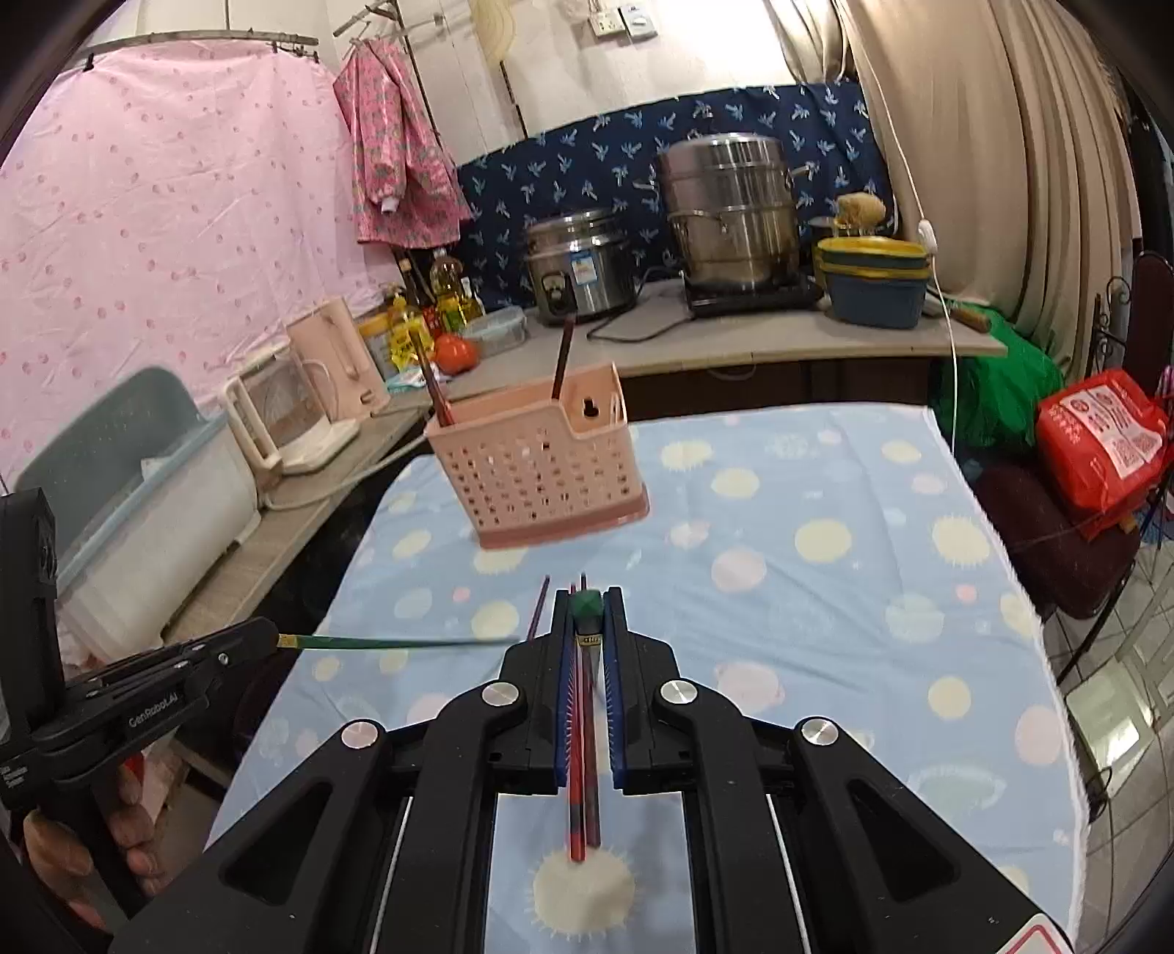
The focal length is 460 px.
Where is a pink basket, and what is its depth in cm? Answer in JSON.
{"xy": [536, 468], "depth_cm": 42.3}
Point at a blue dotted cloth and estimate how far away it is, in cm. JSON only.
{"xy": [817, 561], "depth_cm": 34.5}
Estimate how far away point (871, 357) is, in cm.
71.5
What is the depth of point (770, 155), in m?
0.633
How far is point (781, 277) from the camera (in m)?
0.793
